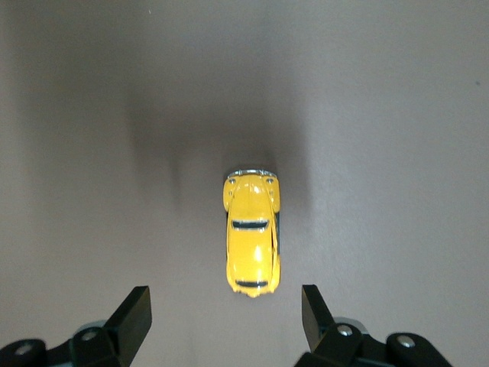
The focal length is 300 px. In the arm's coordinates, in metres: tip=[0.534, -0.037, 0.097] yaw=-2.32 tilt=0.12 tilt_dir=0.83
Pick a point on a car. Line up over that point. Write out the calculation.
Car: pixel (251, 233)
Going straight down, the gripper lands at: (241, 254)
Error right in the image ~ 0.008 m
Error up in the image ~ 0.016 m
Image right, in the arm's axes = (cos(yaw), sin(yaw)) = (cos(-2.32), sin(-2.32)) = (-0.681, -0.732)
Image up, in the arm's axes = (-sin(yaw), cos(yaw)) = (0.732, -0.681)
Move = error right * image right + error up * image up = 0.008 * (-0.681, -0.732) + 0.016 * (0.732, -0.681) = (0.006, -0.017) m
Target = tip + move = (0.534, -0.037) + (0.006, -0.017) = (0.540, -0.054) m
Distance to move = sqrt(0.006**2 + (-0.017)**2) = 0.018 m
Lined up to begin with (within 0.02 m)? 0.018 < 0.02, so yes
